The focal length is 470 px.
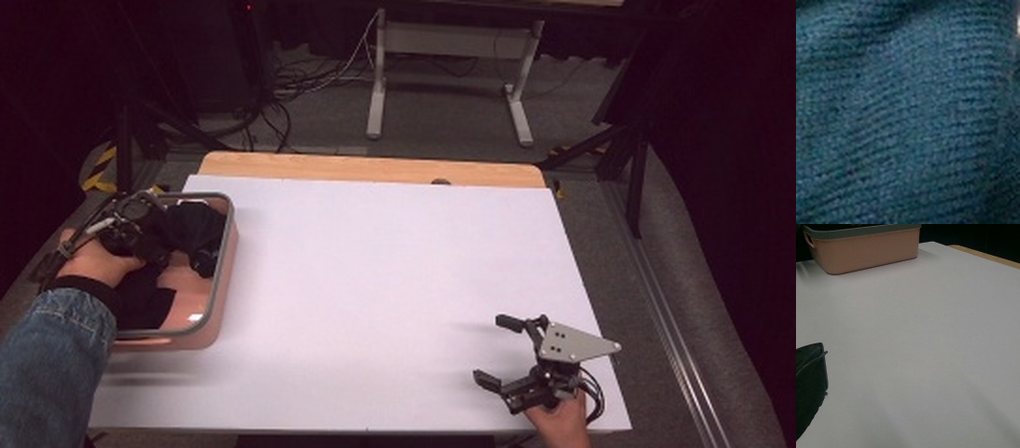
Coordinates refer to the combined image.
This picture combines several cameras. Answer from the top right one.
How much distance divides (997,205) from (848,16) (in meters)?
0.05

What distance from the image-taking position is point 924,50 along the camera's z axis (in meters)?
0.09

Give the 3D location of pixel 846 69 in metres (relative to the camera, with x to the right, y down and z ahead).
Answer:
(-0.012, -0.008, 0.089)

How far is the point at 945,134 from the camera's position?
0.09 m

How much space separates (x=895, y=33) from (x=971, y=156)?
27 mm

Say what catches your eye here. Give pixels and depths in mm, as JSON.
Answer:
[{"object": "garment", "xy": [881, 197], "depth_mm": 83}]

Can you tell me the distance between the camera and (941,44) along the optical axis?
0.09 m

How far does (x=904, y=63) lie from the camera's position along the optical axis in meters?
0.09

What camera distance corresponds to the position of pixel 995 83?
0.09 m

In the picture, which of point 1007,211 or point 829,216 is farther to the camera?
point 1007,211

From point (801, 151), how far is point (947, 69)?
0.03m

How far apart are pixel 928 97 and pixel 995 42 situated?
0.02 meters

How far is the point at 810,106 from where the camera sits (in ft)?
0.29

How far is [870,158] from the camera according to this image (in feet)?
0.28

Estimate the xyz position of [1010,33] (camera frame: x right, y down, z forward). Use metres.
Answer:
(0.020, -0.016, 0.096)

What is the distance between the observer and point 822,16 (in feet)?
0.29
